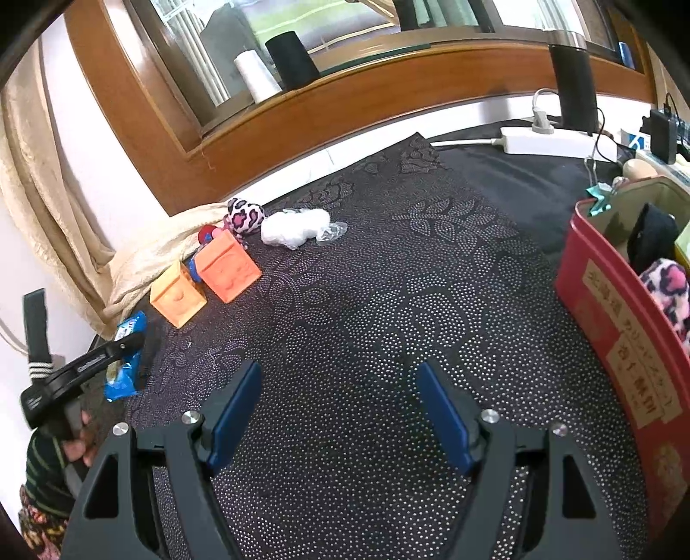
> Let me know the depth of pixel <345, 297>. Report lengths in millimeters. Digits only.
206
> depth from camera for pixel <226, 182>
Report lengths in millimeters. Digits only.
421
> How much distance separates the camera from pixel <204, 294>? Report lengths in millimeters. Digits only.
303
